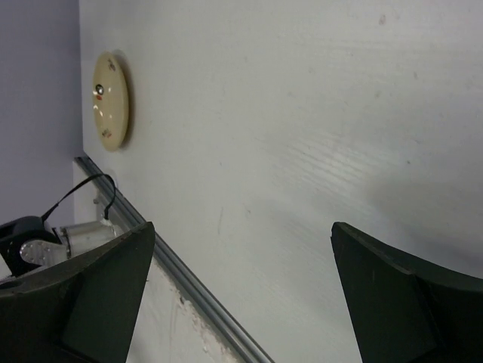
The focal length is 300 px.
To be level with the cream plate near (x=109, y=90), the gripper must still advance 0.348 meters.
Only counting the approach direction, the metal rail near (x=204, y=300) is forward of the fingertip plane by 0.043 meters.
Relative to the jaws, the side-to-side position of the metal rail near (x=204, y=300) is 0.044 meters left.
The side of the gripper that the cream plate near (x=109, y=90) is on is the left.
